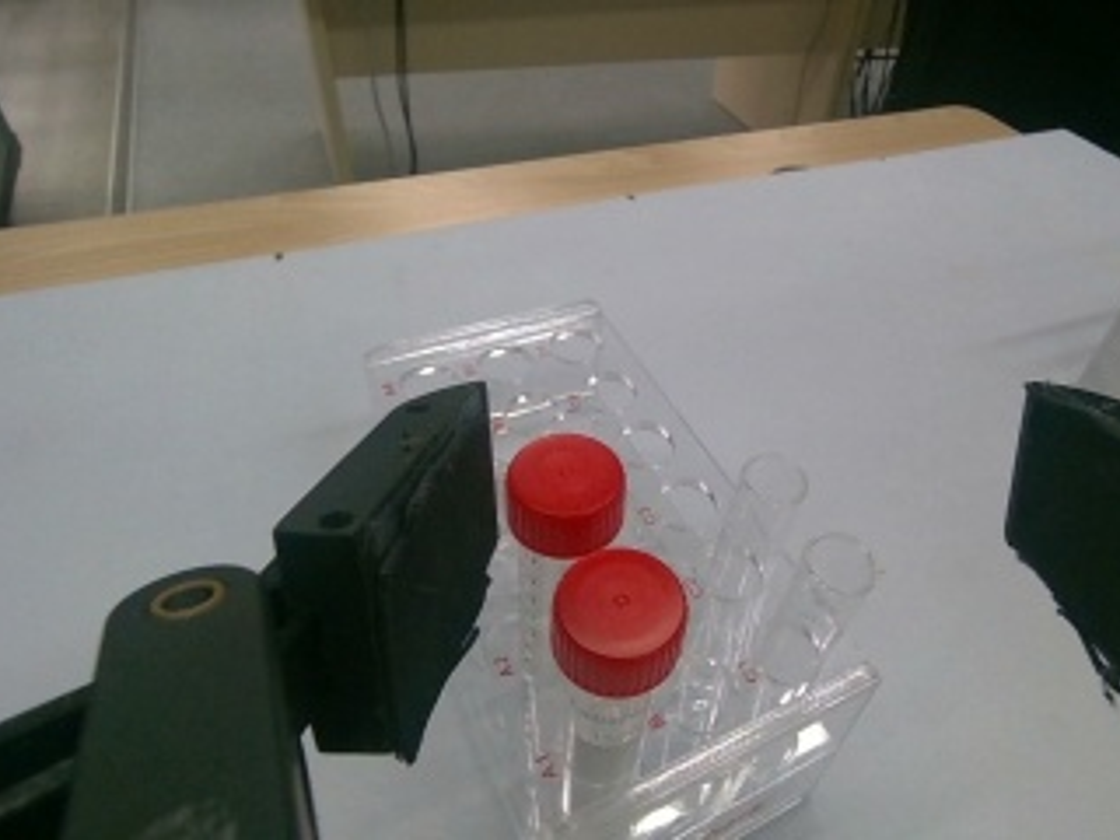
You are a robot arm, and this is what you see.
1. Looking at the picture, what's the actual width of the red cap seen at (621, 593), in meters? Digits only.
0.019
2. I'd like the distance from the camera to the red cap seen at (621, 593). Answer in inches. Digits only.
4.6
